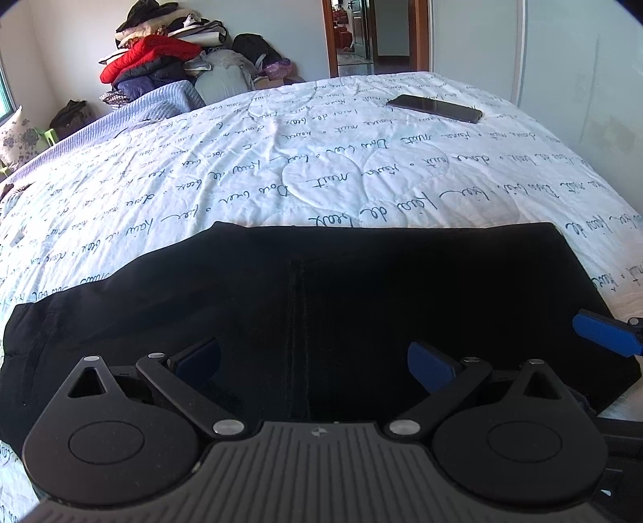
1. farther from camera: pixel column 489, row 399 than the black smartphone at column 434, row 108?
No.
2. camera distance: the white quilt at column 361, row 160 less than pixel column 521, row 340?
No.
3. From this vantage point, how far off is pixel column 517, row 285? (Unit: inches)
Looks like 7.1 inches.
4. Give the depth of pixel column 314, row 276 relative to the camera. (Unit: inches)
About 8.3 inches from the camera.
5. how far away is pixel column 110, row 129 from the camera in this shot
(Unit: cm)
The camera is 89.2 centimetres from pixel column 110, row 129.
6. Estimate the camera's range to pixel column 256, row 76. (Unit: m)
Estimated at 1.859 metres.
